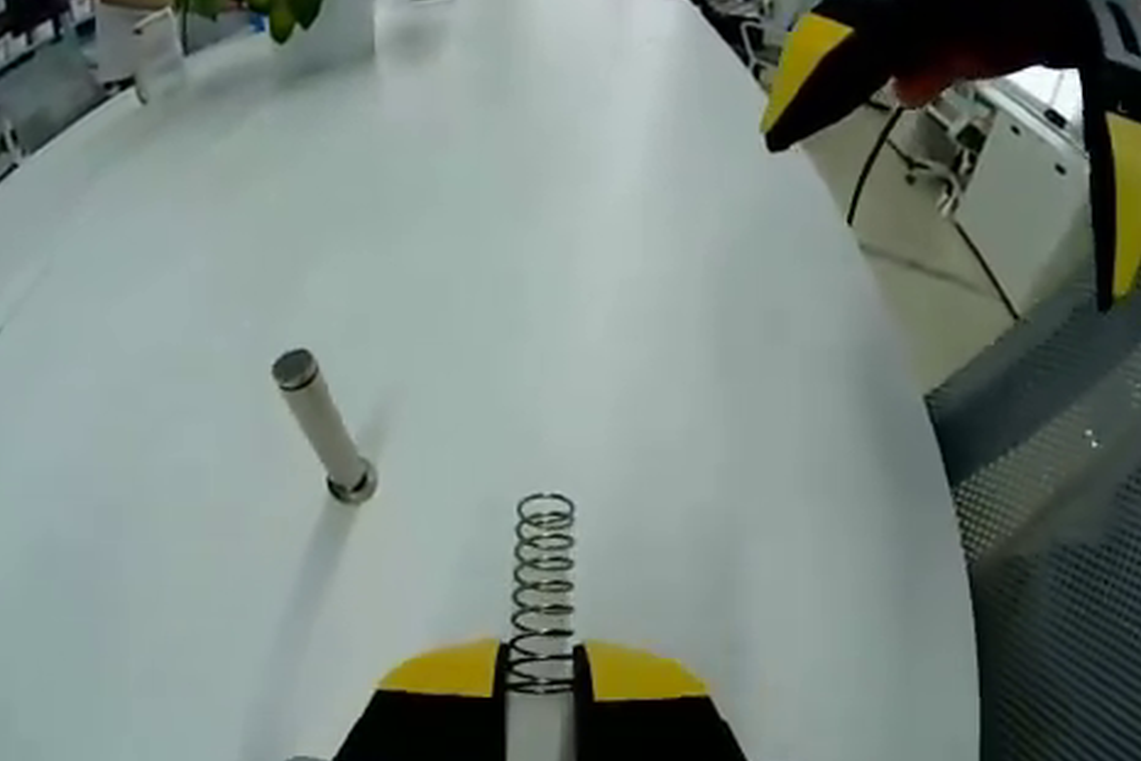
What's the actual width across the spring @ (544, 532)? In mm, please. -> roughly 17 mm
